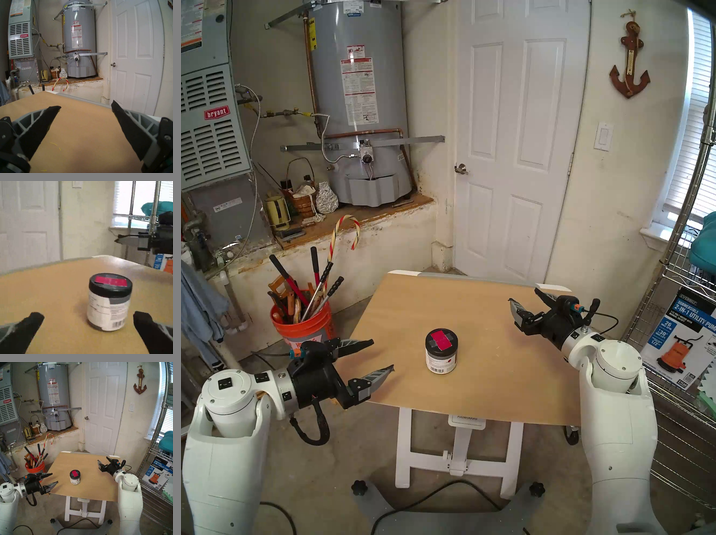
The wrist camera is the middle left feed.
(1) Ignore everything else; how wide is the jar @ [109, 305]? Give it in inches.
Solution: 3 inches
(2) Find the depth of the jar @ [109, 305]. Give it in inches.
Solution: 9 inches
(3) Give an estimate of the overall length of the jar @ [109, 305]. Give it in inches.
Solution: 4 inches
